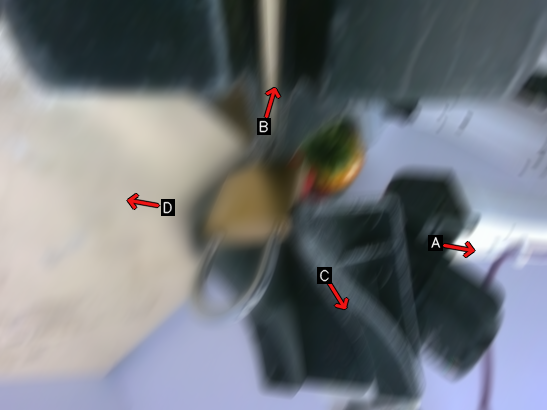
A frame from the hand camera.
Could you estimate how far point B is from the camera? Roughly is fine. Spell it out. Sixty-nine millimetres
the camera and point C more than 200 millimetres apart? No
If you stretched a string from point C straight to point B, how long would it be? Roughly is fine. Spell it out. One hundred three millimetres
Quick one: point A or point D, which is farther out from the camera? Point D
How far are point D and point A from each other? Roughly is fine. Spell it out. Four hundred eight millimetres
